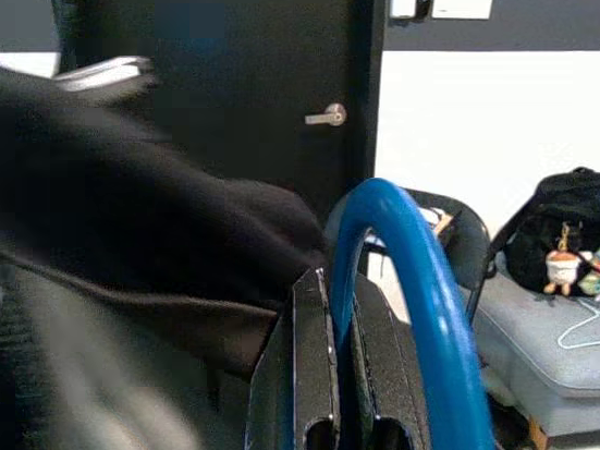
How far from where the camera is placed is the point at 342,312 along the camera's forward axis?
7.9 centimetres

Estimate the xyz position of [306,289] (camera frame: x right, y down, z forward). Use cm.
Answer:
(0.1, 1.2, 8.7)

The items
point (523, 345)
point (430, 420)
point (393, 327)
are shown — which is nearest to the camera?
point (430, 420)

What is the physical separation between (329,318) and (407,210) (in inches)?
1.04

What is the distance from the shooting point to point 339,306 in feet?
0.26

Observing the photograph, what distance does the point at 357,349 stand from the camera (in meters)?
0.07

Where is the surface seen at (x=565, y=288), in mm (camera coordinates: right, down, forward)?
(638, 151, 1061)

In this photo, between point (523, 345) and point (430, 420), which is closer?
point (430, 420)

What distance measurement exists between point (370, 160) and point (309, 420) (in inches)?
48.02

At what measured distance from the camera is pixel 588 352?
0.95 m

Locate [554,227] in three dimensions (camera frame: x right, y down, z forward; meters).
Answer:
(0.628, 0.005, 1.089)

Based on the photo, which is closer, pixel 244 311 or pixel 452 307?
pixel 452 307

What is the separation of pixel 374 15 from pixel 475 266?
669 mm

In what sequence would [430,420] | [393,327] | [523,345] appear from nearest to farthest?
[430,420] → [393,327] → [523,345]

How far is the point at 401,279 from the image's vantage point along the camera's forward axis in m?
0.06

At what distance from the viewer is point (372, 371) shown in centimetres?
7.1

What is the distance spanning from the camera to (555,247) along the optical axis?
1.08 metres

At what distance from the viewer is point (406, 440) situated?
6.2 cm

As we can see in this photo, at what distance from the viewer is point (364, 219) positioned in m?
0.07

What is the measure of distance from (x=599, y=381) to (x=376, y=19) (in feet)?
3.18

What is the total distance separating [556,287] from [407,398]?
1.18 meters

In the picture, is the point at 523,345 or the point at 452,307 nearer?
the point at 452,307

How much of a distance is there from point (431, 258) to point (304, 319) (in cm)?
2.8
